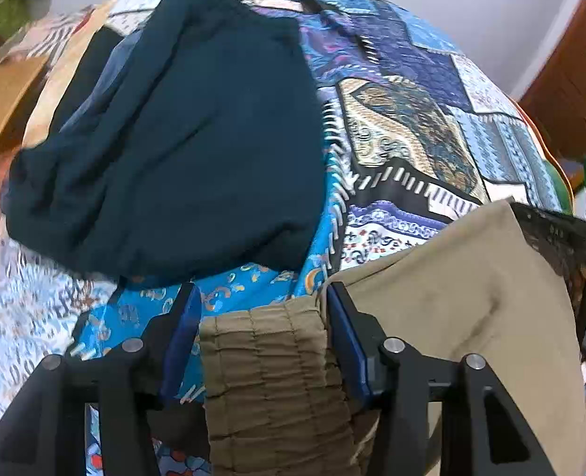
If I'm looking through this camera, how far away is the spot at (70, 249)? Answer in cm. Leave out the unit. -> 15.9
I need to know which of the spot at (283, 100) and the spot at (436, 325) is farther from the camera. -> spot at (283, 100)
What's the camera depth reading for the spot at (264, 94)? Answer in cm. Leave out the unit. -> 24.8
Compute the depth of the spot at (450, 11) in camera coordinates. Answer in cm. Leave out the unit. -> 102.9
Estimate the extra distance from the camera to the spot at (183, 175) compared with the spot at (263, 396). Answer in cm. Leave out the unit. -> 10.9
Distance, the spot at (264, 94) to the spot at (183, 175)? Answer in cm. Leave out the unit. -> 11.4
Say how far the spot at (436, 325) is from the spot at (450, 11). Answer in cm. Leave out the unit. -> 173.2
